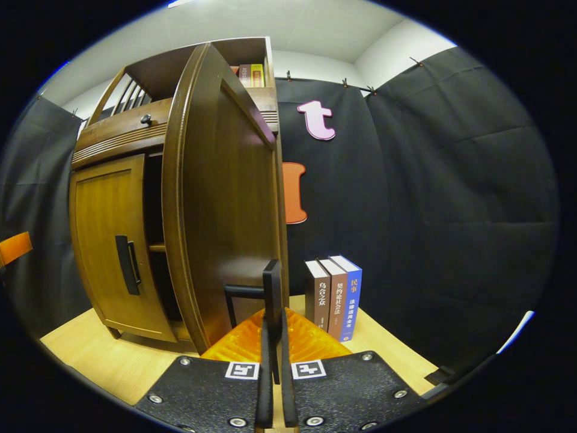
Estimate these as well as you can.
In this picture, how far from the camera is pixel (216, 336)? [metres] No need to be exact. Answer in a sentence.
Pixel (216, 336) sits about 0.12 m away.
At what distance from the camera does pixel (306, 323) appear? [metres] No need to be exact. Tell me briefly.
Maybe 0.11 m.
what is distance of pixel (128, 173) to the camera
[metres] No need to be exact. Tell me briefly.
Roughly 0.31 m from the viewpoint.
